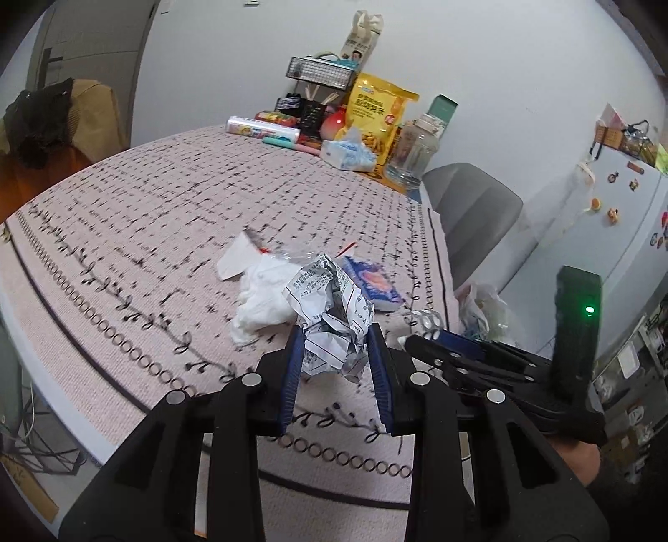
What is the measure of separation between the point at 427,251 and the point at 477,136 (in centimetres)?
81.7

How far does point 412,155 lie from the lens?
0.65 meters

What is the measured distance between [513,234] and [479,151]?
45.8 centimetres

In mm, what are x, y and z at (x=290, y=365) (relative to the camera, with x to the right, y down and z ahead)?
(-16, 37, 90)

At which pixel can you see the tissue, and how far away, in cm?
[261, 300], 17.9 cm

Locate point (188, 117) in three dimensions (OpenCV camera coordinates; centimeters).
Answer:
(-83.4, -86.4, 112.0)

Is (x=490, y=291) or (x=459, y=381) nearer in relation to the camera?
(x=459, y=381)

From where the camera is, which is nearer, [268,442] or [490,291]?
[268,442]

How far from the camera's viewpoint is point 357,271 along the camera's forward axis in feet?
0.91

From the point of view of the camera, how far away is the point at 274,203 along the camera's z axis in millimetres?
380

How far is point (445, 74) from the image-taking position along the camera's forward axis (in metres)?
0.77

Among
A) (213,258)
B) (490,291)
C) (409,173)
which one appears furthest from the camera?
(490,291)

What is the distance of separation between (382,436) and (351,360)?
0.11 metres

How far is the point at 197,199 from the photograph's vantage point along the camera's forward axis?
32.0 centimetres

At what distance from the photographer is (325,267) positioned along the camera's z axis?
0.14 metres

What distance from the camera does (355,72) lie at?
0.77 metres

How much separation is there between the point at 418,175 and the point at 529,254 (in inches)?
35.25

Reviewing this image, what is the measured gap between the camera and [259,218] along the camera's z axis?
33.6 cm
